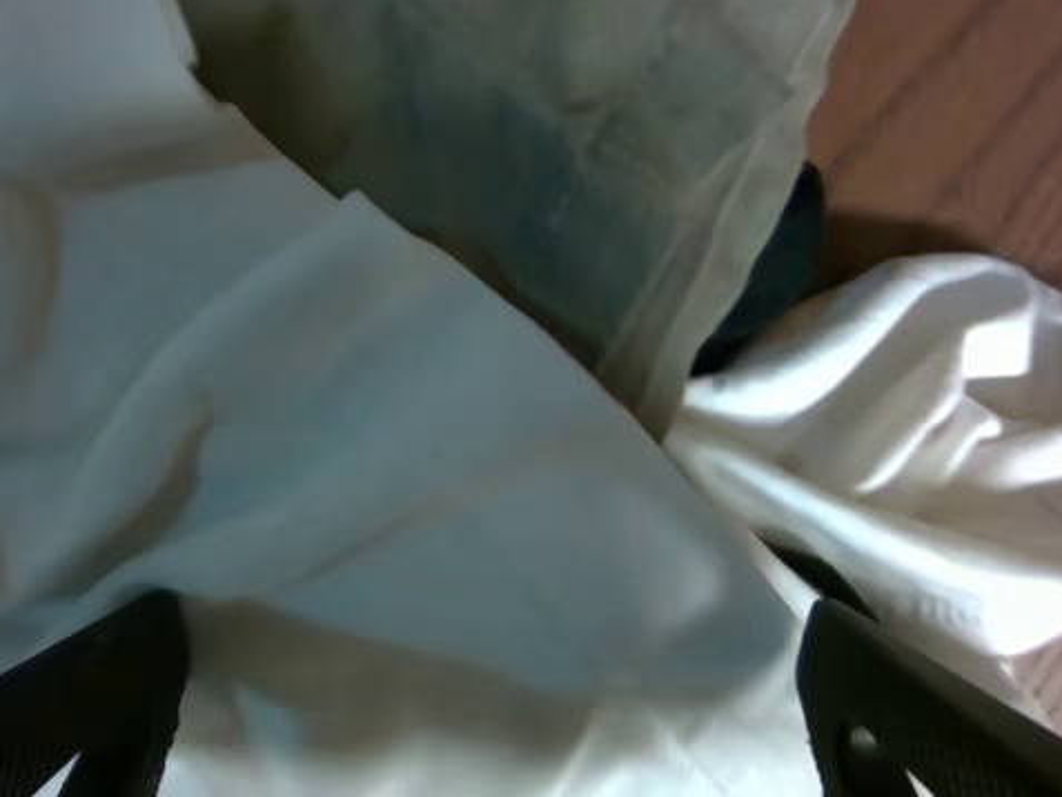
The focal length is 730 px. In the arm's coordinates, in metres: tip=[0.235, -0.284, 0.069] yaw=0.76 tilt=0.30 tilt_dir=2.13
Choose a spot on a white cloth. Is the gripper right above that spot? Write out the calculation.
White cloth: at (951, 437)
Going straight down, the gripper lands at: (486, 620)
Offset right in the picture ≈ 0.094 m
Offset up in the picture ≈ 0.020 m
Picture right, in the arm's axes = (cos(yaw), sin(yaw)) = (cos(0.76), sin(0.76)) = (0.725, 0.689)
Picture up, in the arm's axes = (-sin(yaw), cos(yaw)) = (-0.689, 0.725)
Move = offset right * picture right + offset up * picture up = 0.094 * (0.725, 0.689) + 0.020 * (-0.689, 0.725) = (0.054, 0.079) m
Target = tip + move = (0.235, -0.284) + (0.054, 0.079) = (0.289, -0.205) m
Distance to move = sqrt(0.054^2 + 0.079^2) = 0.096 m
Lined up (within 0.02 m)? 0.096 >= 0.02, so no
